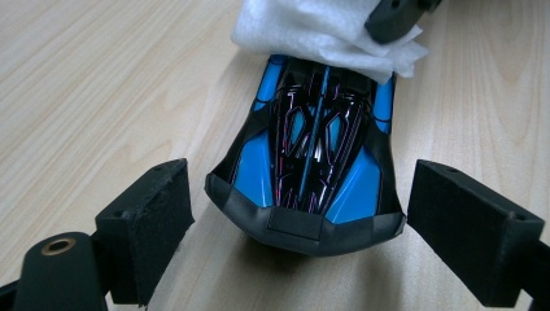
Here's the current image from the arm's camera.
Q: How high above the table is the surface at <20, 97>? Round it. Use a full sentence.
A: Relative to the table, the height of the surface at <20, 97> is 0.00 metres.
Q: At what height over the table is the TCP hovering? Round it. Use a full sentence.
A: The tool tip's height over the table is 0.02 metres.
